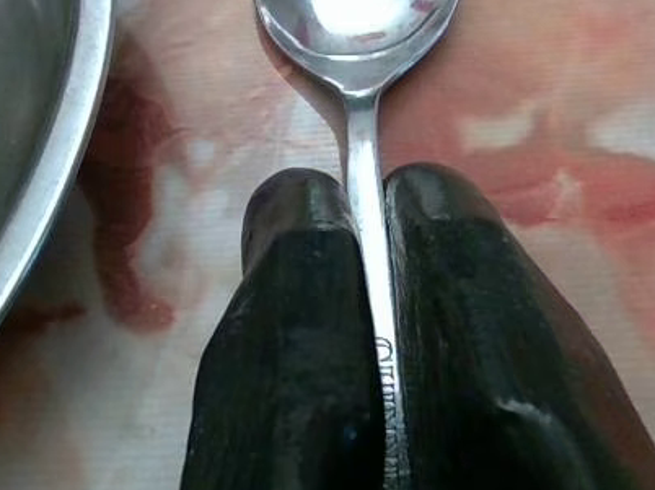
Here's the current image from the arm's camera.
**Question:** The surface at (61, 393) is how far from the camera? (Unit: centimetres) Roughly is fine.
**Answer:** 9 centimetres

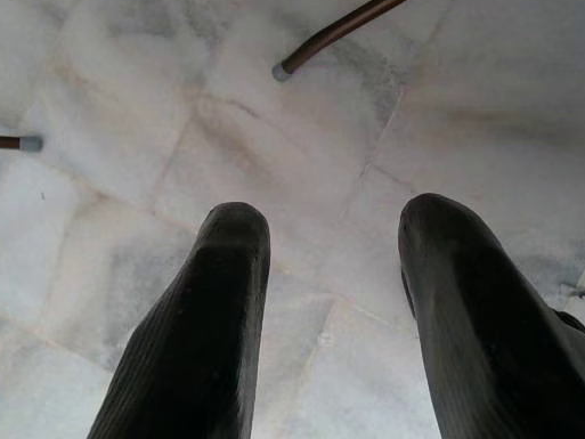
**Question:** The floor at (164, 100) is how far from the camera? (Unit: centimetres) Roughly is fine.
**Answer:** 72 centimetres

